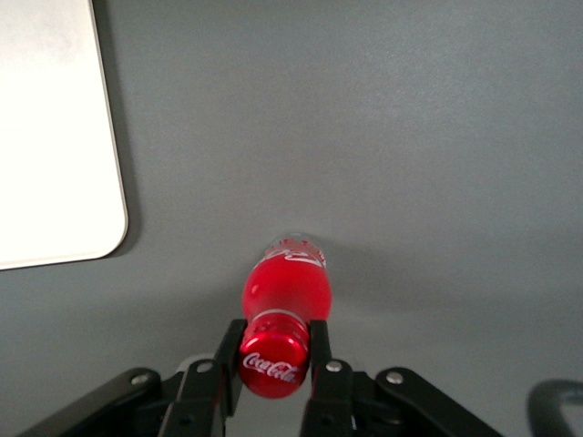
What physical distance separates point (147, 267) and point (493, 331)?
1.015 feet

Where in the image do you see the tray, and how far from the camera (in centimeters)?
[54, 137], 30.2 centimeters

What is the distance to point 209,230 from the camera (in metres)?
0.31

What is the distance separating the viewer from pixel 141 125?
30.1cm

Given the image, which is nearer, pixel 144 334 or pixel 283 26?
pixel 283 26

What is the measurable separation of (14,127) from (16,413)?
0.26 meters

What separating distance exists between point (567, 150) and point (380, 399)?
299mm

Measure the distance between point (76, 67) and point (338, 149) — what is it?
0.23 metres

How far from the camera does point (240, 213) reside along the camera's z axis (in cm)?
30.4

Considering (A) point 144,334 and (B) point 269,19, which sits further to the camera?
(A) point 144,334

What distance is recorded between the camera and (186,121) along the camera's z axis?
0.982 ft

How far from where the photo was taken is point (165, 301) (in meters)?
0.31

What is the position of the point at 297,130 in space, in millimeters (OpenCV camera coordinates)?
(2, -75, 297)

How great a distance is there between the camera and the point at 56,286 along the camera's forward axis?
31.4cm

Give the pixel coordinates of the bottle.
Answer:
[286, 287]

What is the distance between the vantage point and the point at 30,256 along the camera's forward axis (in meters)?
0.31

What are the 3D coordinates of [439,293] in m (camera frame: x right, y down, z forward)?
(0.125, 0.065, 0.303)

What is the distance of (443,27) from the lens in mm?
286
